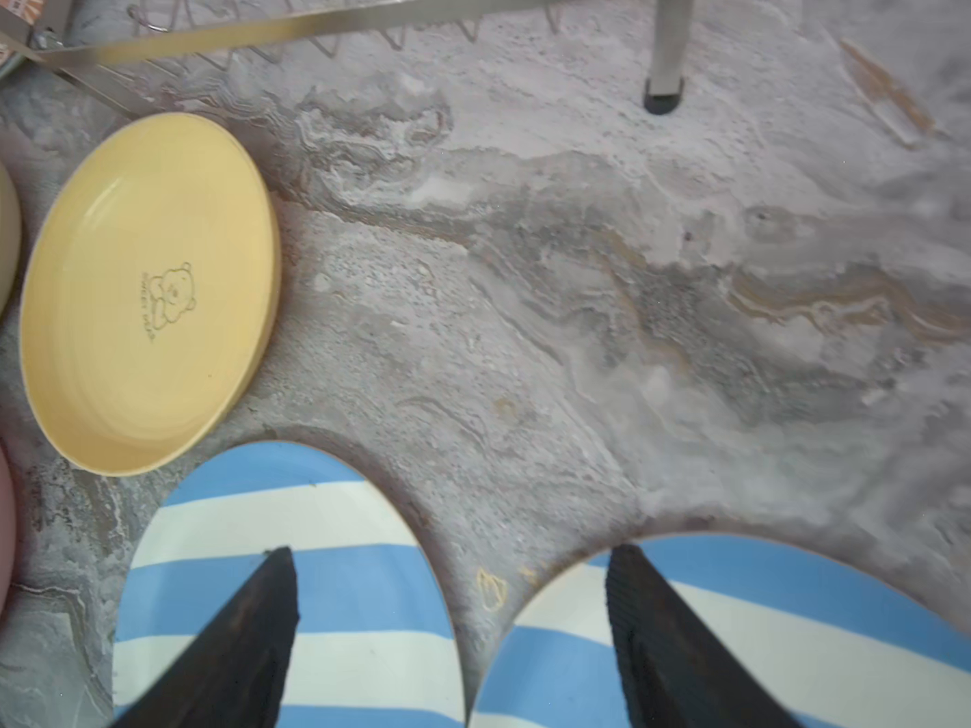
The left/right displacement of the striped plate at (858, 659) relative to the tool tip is 0.143 m to the right.
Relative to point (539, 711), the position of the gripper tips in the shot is higher.
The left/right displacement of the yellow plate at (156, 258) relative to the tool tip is 0.195 m to the left.
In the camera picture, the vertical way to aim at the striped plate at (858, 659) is down.
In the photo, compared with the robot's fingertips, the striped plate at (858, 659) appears lower.
